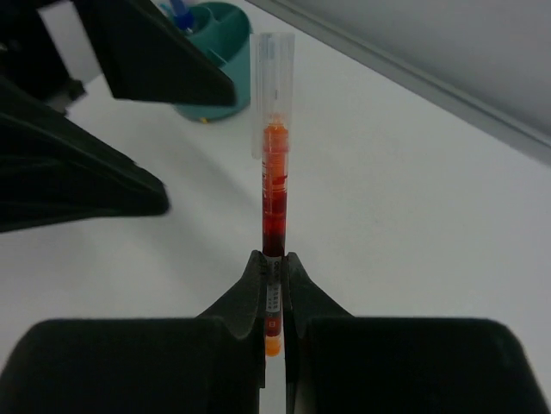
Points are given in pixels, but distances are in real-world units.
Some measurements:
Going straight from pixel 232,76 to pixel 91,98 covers 29.3 cm.
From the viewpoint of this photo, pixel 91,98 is 56.8 cm away.
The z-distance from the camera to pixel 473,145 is 41.9 cm.
